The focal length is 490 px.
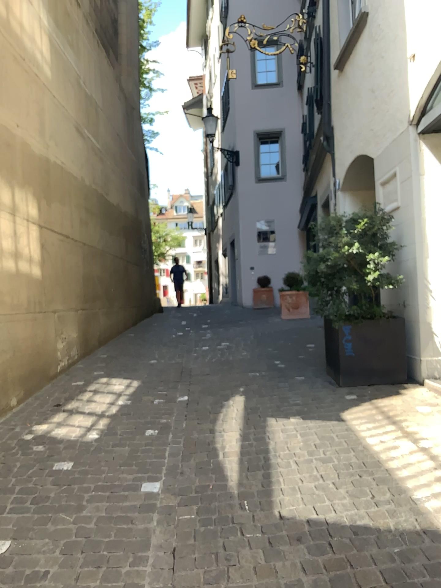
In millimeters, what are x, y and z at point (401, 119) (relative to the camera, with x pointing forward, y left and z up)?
(4734, -1731, 1658)

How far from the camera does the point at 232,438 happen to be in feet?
11.3

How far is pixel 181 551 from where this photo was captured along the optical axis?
2.21 metres

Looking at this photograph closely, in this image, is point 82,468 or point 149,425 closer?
point 82,468

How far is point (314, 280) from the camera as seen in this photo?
482 centimetres

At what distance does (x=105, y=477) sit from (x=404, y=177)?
3.72 metres

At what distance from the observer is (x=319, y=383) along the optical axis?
4.56 meters

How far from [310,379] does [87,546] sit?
289cm

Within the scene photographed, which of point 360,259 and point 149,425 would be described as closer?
point 149,425

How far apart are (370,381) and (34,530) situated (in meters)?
3.12

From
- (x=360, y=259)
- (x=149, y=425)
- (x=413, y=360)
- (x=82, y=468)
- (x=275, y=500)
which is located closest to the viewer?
(x=275, y=500)

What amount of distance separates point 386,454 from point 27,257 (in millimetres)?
3542

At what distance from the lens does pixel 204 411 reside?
408 centimetres

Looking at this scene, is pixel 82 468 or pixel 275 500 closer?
pixel 275 500

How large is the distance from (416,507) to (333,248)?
270cm

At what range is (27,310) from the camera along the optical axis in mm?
4605

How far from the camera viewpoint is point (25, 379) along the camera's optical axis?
447 cm

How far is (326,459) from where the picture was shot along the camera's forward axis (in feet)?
9.85

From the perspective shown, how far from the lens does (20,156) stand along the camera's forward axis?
4.66 metres

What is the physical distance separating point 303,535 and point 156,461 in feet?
3.91

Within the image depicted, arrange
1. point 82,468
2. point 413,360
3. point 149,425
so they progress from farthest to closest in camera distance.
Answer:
point 413,360 > point 149,425 > point 82,468

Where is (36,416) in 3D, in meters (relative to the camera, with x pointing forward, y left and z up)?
(3.99, 1.49, -1.00)

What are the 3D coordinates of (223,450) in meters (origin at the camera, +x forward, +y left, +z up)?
(3.27, -0.01, -1.05)
